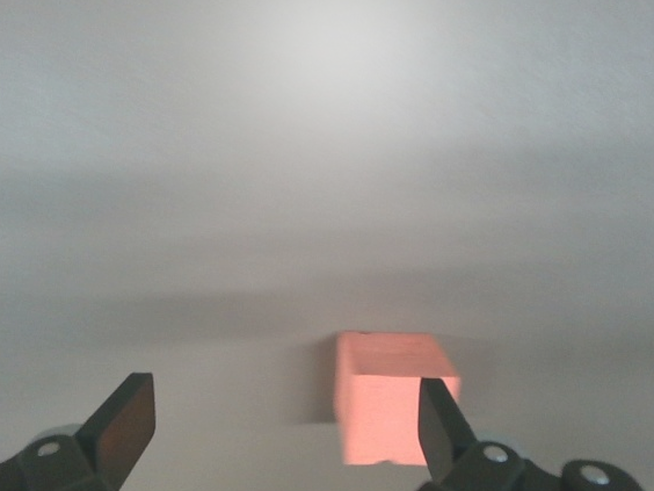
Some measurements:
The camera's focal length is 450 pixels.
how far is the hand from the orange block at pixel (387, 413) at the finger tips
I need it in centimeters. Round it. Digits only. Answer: 12
